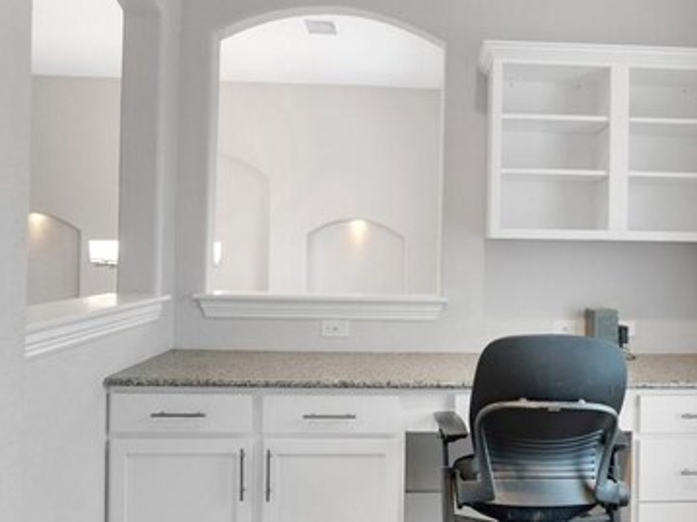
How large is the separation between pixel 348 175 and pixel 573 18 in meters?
3.33

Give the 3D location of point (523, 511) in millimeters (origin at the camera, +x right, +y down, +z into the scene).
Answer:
(531, 758, 1849)

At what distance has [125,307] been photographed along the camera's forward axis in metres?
2.35

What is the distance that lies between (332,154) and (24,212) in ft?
16.8

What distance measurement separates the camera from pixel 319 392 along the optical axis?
226cm

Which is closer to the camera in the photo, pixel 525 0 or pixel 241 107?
pixel 525 0

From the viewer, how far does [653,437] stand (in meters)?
2.12

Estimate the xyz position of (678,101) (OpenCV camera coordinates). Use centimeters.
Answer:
(149, -72, 263)

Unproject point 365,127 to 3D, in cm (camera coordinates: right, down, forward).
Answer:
(18, -123, 577)

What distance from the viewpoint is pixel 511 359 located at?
5.85 ft

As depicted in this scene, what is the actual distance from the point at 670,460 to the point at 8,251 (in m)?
2.17

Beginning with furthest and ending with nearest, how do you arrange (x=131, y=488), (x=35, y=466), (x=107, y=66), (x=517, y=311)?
(x=107, y=66)
(x=517, y=311)
(x=131, y=488)
(x=35, y=466)

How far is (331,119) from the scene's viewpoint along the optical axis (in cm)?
580

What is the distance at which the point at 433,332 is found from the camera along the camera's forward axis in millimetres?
2781

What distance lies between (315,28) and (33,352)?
304 cm

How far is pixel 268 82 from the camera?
5.82 meters

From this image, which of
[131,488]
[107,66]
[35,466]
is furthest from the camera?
[107,66]

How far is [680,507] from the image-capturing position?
2123mm

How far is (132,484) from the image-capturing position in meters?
2.33

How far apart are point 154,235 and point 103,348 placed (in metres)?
0.56

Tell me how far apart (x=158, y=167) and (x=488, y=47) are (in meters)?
1.43

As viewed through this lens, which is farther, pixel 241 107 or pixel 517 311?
pixel 241 107

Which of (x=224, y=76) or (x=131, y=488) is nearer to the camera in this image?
(x=131, y=488)
